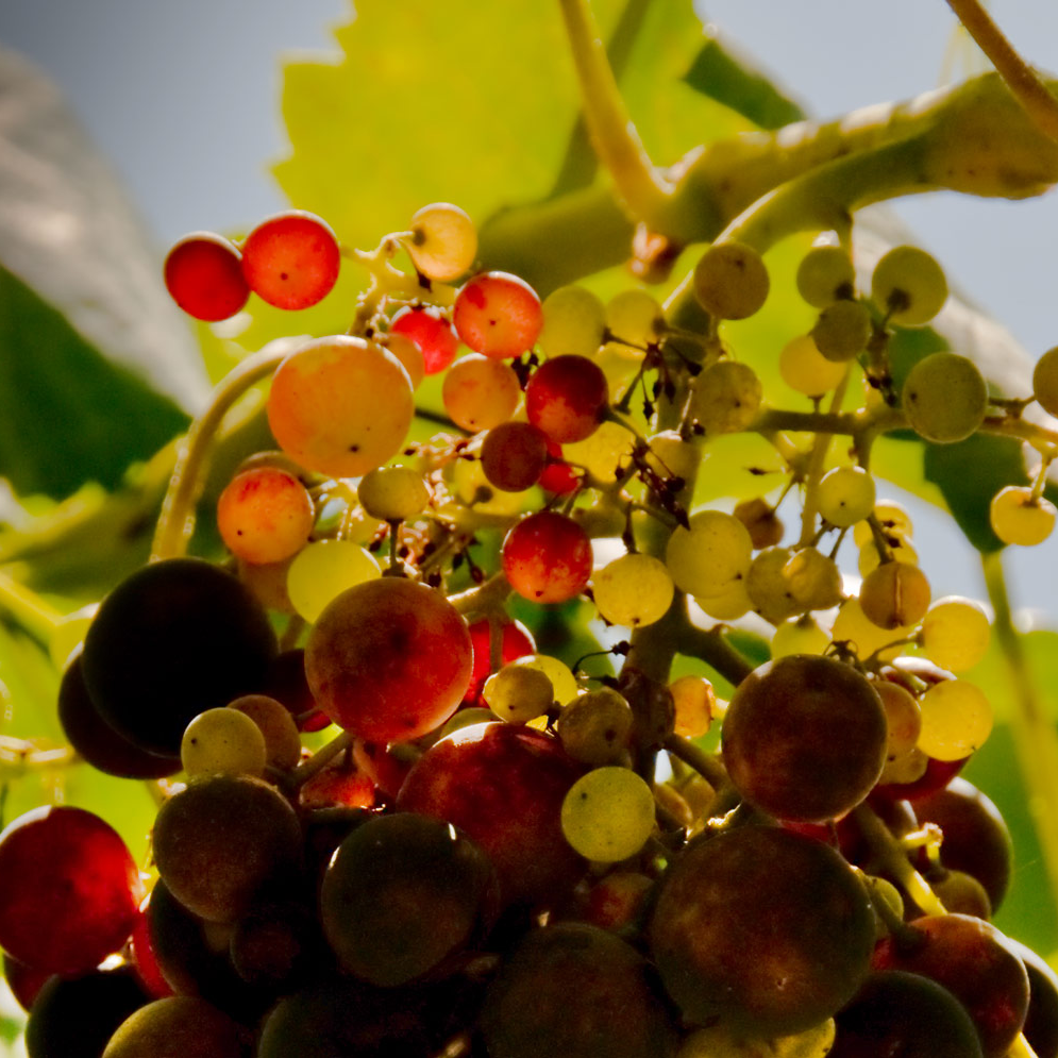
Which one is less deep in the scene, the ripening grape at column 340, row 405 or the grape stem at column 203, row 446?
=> the ripening grape
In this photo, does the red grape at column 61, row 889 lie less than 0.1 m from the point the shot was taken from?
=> no
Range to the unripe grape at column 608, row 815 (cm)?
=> 16.0 cm
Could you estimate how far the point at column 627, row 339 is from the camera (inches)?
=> 7.8 in
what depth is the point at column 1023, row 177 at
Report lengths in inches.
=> 7.9 in
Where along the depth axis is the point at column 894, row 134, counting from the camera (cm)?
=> 21.0 cm
